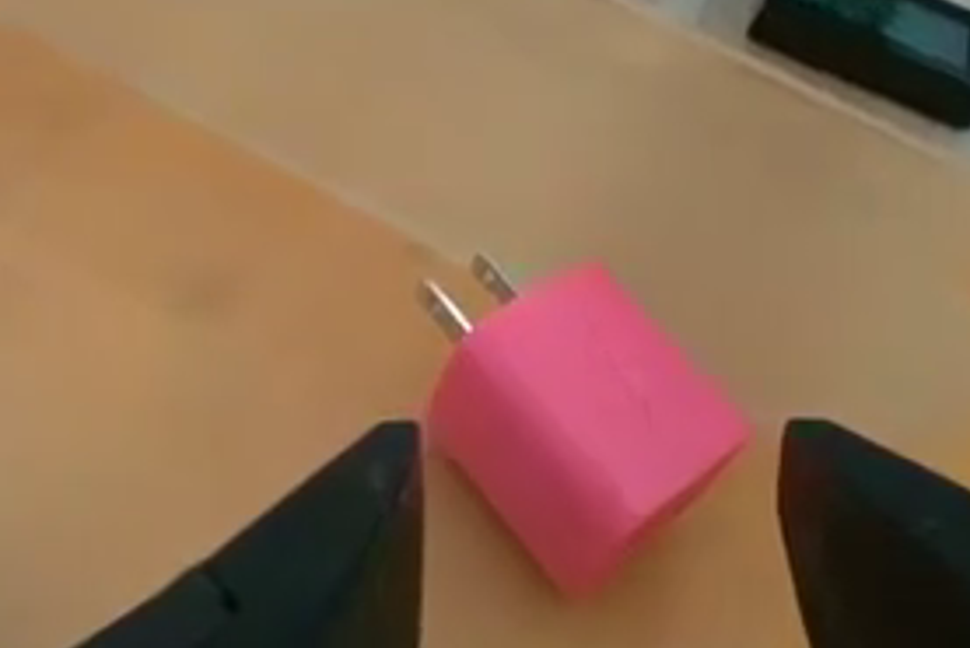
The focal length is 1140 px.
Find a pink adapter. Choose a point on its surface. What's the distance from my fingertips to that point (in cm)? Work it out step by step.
Where the fingertips would meet: at (597, 459), depth ≈ 11.0 cm
Pink adapter: at (583, 422), depth ≈ 17.0 cm
Ahead = object depth - fingertip depth = 17.0 - 11.0 = 6.0 cm
Right of the fingertips ≈ 0.3 cm
Down from the fingertips ≈ 0.5 cm
Distance = √(ahead² + right² + down²) = √(6.0² + 0.3² + 0.5²) = 6.0 cm
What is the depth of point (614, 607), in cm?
18.8
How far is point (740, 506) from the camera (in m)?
0.206
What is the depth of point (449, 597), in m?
0.183
